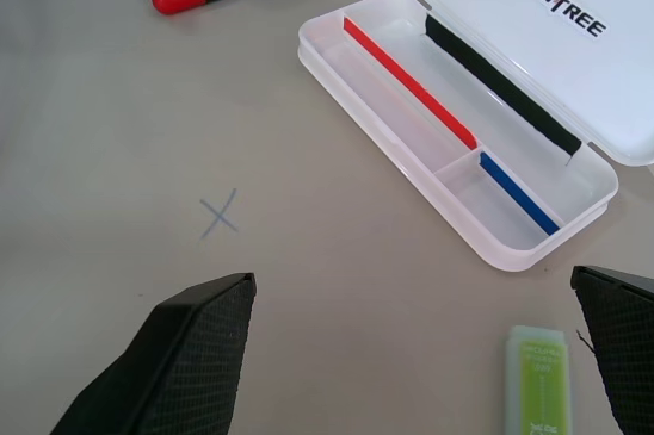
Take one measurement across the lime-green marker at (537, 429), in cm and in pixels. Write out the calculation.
Real size ~ 2.4 cm
Edges: (505, 429), (569, 429)
Size in pixels = 569 - 505 = 64 px
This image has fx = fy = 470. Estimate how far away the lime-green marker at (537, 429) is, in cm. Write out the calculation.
Depth = focal length * real size / size in pixels = 470 * 2.4 / 64 = 17.6 cm
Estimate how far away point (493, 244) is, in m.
0.221
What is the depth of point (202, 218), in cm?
23.5
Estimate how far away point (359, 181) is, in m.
0.251
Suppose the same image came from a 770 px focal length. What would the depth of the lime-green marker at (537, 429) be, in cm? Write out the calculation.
Depth = focal length * real size / size in pixels = 770 * 2.4 / 64 = 28.9 cm
